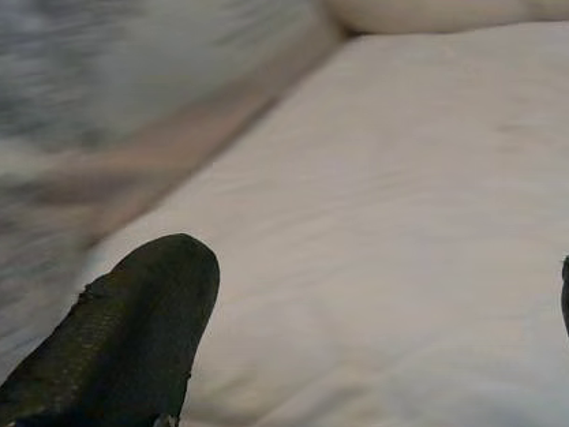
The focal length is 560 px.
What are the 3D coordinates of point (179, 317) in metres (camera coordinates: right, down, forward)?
(-0.015, 0.015, 0.084)

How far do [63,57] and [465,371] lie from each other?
565 millimetres

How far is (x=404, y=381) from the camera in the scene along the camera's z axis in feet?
1.303

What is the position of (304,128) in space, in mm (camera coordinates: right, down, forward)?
(34, -131, 868)

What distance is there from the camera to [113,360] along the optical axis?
0.066 metres

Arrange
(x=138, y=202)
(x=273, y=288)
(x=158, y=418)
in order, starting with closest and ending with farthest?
(x=158, y=418) < (x=273, y=288) < (x=138, y=202)

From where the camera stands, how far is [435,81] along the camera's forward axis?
0.967 metres

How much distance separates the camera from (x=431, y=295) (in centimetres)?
45.7

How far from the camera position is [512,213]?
543 millimetres

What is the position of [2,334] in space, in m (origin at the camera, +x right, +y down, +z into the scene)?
(-0.231, 0.101, 0.480)

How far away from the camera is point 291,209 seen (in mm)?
634

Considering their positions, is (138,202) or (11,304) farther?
(138,202)

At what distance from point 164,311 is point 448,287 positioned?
16.42 inches

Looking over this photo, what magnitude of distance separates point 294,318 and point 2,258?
0.845ft

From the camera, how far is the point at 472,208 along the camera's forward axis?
1.853 ft

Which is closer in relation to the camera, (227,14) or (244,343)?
(244,343)

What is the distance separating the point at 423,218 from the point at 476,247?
7.5 centimetres

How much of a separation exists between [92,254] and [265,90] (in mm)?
462

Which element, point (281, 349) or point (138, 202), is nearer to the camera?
point (281, 349)

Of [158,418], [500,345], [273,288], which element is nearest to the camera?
[158,418]

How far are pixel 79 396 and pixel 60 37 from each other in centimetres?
69.3

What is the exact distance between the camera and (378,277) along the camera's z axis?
1.614 feet

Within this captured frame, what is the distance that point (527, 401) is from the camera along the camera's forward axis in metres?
0.360
